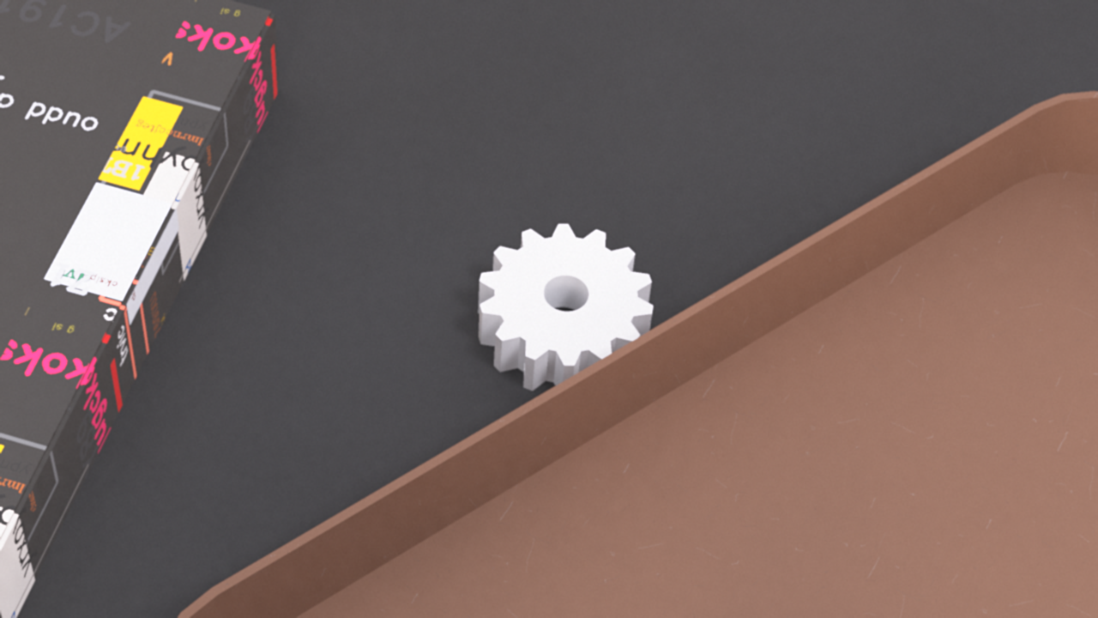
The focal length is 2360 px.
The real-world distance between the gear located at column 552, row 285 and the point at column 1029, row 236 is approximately 12 centimeters.
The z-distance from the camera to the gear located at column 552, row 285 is 56 centimeters.
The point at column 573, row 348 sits 54 centimeters from the camera.
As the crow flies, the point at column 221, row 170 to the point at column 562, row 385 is 11 centimeters.
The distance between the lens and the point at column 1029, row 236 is 58 centimeters.
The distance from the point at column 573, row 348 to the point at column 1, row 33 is 16 centimeters.
